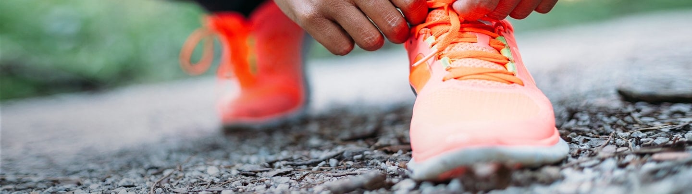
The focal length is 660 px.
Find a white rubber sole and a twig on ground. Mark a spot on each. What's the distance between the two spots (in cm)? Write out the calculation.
White rubber sole: at (488, 157), depth ≈ 35.4 cm
Twig on ground: at (314, 159), depth ≈ 48.2 cm
Gap in the image plane ≈ 10.1 cm
Depth gap = 48.2 - 35.4 = 12.8 cm
Straight-line distance = √(gap in the image plane² + depth gap²) = √(10.1² + 12.8²) = 16.3 cm
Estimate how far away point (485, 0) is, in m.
0.42
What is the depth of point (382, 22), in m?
0.46
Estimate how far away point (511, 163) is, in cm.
35.7
